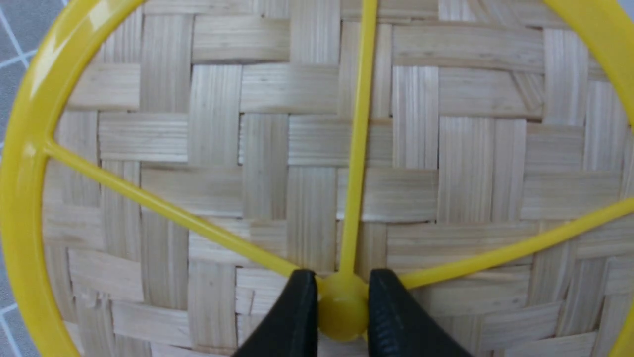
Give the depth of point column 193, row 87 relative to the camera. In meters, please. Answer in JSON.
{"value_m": 0.141}
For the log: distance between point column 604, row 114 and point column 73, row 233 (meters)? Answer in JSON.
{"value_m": 0.173}
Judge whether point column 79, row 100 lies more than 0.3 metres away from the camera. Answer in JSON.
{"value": false}
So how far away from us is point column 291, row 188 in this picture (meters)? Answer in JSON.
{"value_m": 0.140}
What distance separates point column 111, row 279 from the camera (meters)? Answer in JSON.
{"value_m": 0.147}
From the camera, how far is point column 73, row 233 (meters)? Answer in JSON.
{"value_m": 0.147}
